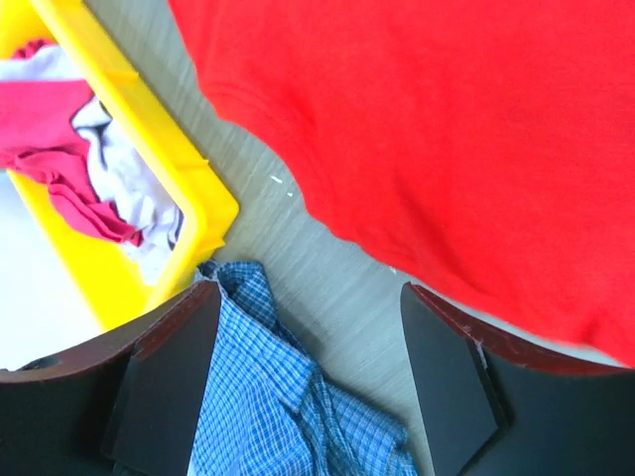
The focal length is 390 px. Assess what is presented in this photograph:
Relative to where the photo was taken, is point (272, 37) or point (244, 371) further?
point (244, 371)

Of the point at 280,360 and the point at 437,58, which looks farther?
the point at 280,360

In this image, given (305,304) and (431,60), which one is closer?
(431,60)

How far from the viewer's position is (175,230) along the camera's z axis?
381 mm

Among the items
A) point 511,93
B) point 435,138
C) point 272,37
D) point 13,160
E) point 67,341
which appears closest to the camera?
point 511,93

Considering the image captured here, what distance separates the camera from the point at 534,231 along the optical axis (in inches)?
8.33

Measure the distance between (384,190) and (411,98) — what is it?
0.059 m

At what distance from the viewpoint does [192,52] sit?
31.9 cm

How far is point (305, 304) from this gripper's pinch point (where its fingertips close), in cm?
18.2

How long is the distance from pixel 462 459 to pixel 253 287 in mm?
266

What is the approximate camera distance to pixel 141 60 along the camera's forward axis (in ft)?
1.263

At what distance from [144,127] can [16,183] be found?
11.35 inches

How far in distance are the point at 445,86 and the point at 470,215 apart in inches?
2.96

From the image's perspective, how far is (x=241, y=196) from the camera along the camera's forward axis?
1.126ft

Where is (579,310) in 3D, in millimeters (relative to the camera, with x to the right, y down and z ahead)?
(140, 38, 206)

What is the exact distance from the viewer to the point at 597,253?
19.7cm

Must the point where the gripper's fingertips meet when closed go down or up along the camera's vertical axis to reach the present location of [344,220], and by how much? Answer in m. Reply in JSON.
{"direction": "up", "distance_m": 0.032}

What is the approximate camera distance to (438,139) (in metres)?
0.229

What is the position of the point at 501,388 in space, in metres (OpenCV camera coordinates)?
(0.033, 0.027, 0.070)

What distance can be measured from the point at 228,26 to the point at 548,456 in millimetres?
322

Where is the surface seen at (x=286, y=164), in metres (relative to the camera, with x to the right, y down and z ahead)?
(-0.024, -0.057, 0.291)

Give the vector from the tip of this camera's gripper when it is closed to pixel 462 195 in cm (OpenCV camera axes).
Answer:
(8.8, -4.4, 8.0)

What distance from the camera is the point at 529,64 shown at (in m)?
0.196

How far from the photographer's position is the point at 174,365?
10.0 cm

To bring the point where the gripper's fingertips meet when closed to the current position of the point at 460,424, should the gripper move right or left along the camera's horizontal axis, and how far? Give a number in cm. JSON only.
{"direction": "right", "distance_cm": 3.6}

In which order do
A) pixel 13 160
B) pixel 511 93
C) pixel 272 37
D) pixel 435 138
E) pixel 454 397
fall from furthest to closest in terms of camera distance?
pixel 13 160
pixel 272 37
pixel 435 138
pixel 511 93
pixel 454 397

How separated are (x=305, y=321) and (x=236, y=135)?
0.169 meters
